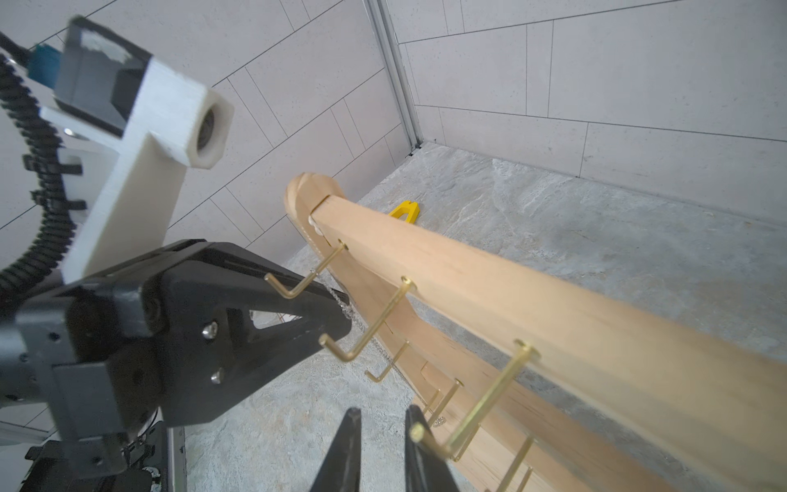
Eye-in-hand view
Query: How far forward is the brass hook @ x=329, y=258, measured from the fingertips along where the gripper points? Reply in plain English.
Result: Estimated 5.3 centimeters.
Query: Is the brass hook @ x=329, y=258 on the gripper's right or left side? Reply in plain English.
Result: From what I can see, left.
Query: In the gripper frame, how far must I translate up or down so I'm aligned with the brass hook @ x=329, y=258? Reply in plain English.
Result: Moving 3.1 centimeters up aligns it.
